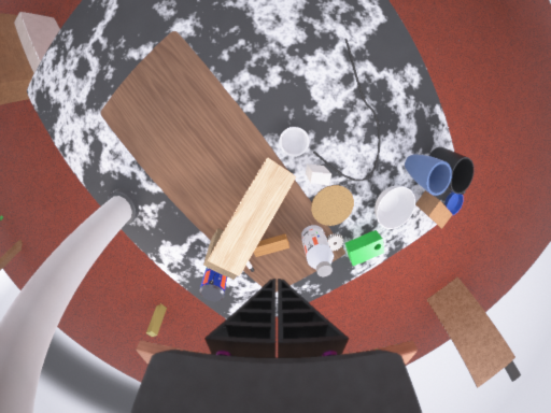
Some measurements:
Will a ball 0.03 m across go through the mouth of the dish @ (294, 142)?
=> yes
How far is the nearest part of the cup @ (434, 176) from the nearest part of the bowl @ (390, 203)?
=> 0.02 m
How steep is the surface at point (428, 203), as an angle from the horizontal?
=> 89°
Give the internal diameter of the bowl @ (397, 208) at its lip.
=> 0.10 m
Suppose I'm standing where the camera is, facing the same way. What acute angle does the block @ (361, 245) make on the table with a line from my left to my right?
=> 22°
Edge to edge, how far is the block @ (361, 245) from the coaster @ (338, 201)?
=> 0.07 m
